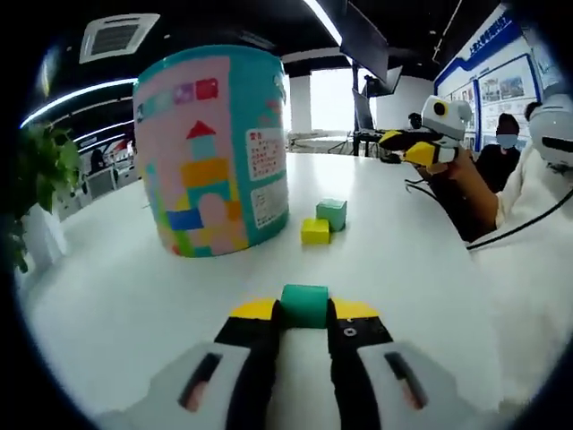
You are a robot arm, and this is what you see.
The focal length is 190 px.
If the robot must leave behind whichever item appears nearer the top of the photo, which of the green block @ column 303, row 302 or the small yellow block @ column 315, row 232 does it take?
the green block
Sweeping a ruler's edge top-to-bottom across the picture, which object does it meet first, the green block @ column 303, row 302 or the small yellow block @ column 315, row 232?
the small yellow block
